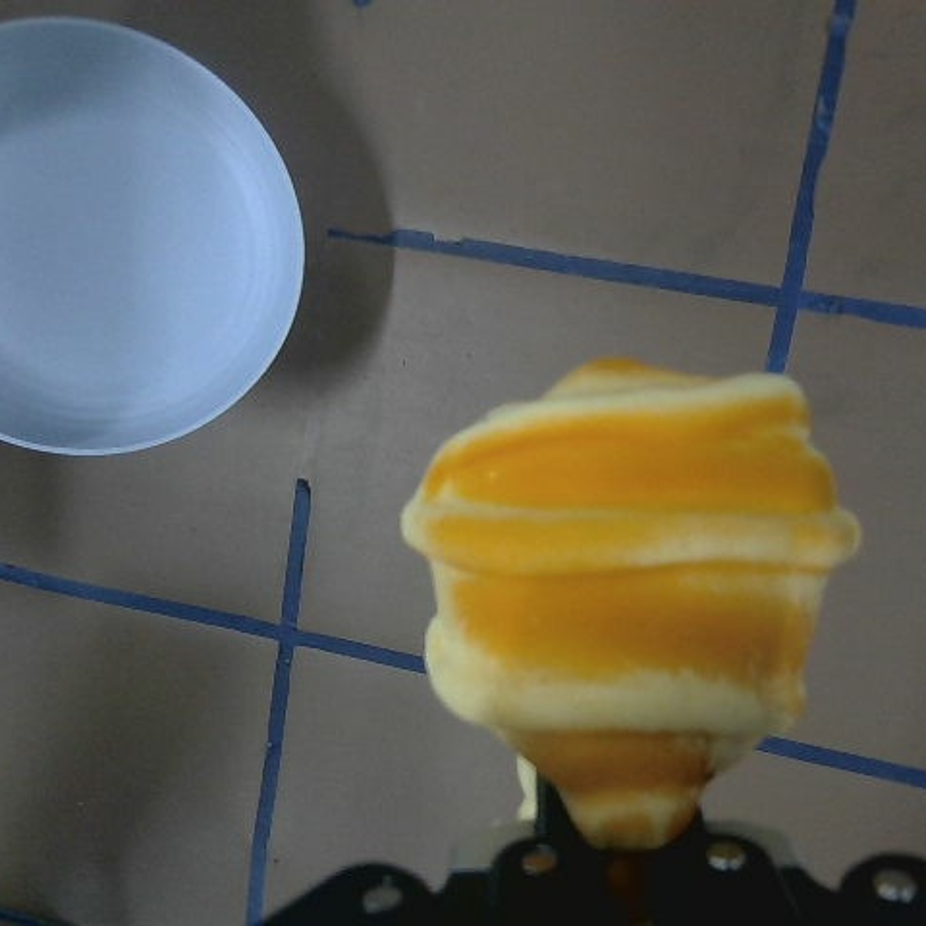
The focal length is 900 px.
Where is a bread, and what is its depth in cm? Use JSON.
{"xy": [624, 579], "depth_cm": 12.1}
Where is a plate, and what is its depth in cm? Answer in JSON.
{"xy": [91, 234], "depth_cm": 51.2}
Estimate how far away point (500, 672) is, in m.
0.12
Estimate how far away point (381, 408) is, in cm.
50.4
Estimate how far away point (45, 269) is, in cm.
51.5
